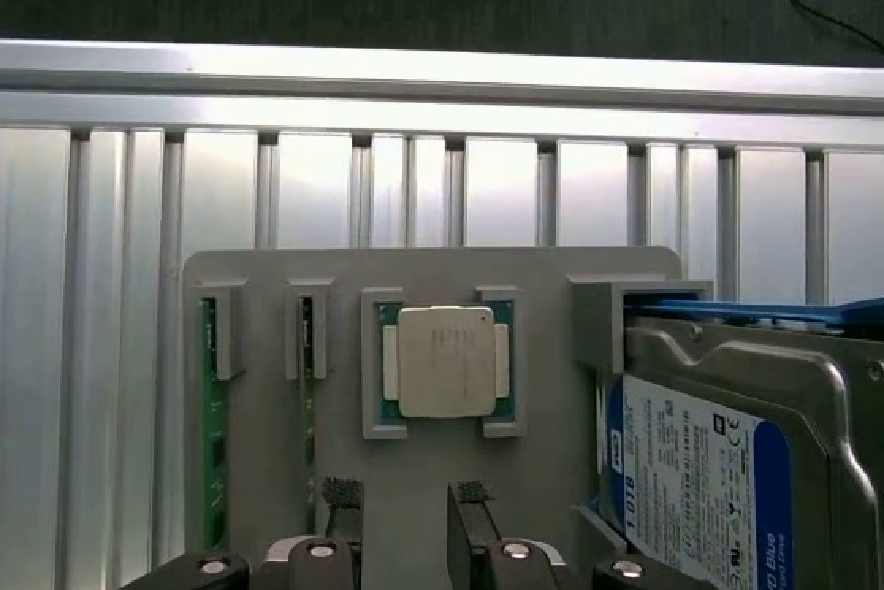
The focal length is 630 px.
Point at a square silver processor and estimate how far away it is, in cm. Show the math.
Location: (445, 341)
Endpoints: (446, 306), (446, 417)
Apparent size = 417 − 306 = 111 px
True size ≈ 4.3 cm
Depth = focal length × true size / apparent size = 630 × 4.3 / 111 = 24.4 cm
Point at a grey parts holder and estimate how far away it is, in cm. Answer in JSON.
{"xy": [541, 471], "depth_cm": 25.6}
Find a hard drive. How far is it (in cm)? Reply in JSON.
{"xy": [742, 433], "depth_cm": 15.7}
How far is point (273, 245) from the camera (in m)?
0.265
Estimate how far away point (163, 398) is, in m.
0.261
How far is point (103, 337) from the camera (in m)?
0.261
